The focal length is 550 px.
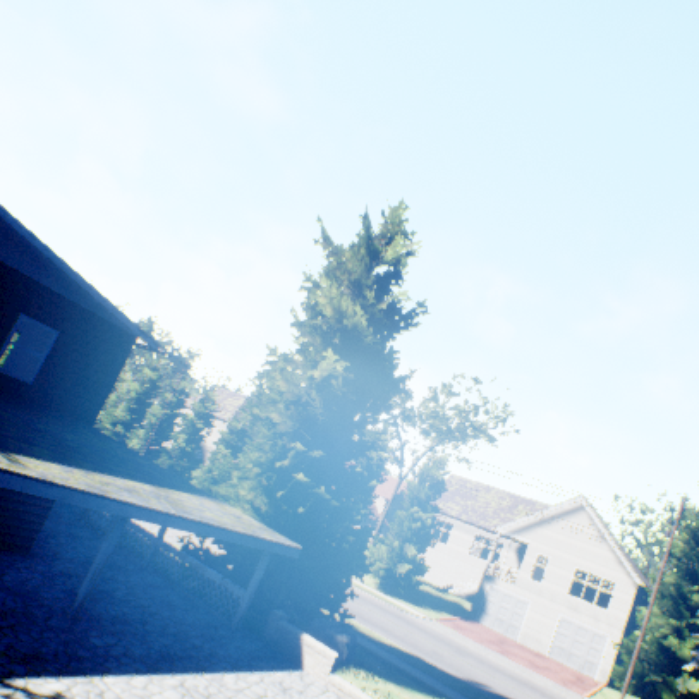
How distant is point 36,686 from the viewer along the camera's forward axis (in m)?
8.95

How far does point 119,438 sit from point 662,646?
55.3 meters

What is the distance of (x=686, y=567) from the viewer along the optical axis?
27.6 m

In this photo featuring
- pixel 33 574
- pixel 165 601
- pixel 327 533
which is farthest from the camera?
pixel 327 533

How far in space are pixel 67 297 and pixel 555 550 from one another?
113 ft

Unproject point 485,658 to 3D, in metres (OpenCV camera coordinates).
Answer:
(7.28, 16.61, 27.05)

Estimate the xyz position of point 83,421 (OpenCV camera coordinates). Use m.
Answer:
(-7.74, 2.23, 16.62)

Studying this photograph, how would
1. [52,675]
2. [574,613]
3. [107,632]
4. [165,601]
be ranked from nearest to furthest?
1. [52,675]
2. [107,632]
3. [165,601]
4. [574,613]

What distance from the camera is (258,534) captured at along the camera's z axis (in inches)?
608

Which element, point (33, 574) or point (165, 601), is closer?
point (33, 574)

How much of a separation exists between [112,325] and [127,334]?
1.75 feet

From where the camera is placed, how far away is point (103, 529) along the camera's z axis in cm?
2156

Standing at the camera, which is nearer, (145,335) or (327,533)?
(145,335)

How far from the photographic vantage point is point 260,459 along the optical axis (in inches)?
724

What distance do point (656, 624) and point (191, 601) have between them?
25309mm

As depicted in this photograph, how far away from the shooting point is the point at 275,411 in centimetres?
1806

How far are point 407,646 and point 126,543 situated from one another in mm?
12661

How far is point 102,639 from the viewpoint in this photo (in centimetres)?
1176

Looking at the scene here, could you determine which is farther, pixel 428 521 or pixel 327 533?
pixel 428 521

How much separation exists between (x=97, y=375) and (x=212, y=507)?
205 inches

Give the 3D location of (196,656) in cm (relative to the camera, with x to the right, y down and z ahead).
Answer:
(-369, 747, 1273)

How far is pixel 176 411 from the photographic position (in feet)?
195

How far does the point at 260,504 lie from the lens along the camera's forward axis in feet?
61.9
